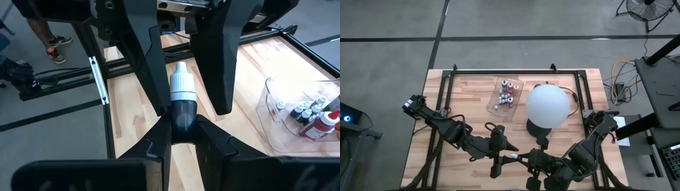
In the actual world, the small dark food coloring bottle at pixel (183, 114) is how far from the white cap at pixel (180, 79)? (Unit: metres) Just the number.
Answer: 0.021
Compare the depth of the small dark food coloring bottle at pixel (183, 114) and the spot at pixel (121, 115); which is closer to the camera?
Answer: small dark food coloring bottle at pixel (183, 114)
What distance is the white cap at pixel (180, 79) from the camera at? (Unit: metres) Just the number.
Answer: 0.100
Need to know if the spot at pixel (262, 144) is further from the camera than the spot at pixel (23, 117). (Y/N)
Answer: N
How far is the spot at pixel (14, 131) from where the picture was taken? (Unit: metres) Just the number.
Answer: 1.483
